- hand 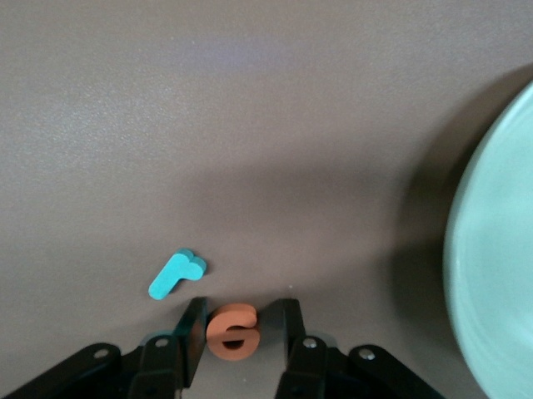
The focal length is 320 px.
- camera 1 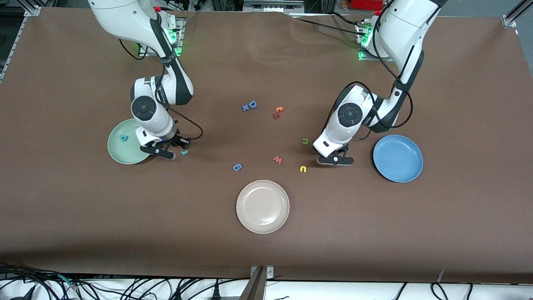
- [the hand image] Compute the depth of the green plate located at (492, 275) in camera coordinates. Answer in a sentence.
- The green plate located at (492, 275) sits about 6.0 inches away.
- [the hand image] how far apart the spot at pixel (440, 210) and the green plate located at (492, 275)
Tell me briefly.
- Approximately 1.6 inches.
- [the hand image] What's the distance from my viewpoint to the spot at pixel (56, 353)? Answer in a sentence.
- That's 6.1 inches.
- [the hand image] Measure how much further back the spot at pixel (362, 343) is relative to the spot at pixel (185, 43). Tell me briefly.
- by 0.9 inches
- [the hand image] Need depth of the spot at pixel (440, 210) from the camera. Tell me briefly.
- Maybe 6.0 inches.
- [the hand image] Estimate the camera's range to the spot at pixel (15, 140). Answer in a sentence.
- The camera is 5.6 inches from the spot at pixel (15, 140).
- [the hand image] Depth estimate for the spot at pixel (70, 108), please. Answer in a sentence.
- The depth is 5.5 inches.
